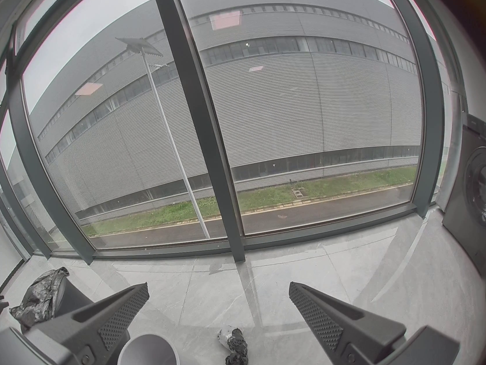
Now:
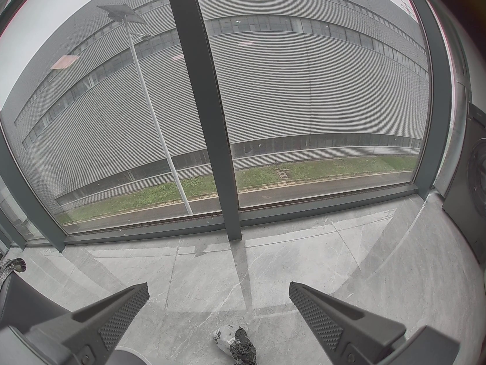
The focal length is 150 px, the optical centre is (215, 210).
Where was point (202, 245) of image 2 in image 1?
[216, 264]
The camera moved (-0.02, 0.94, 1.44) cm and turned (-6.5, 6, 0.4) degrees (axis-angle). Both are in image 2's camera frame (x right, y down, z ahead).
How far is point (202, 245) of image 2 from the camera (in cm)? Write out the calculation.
Same point in image 1: (216, 264)
Lens distortion: small
With the camera's turn undone = (216, 264) rotated by (6.5, -6, -0.4) degrees = (201, 246)
Shift in x = 201 - 202 = -1 px, too small to triangulate
Depth ≈ 72.2 cm
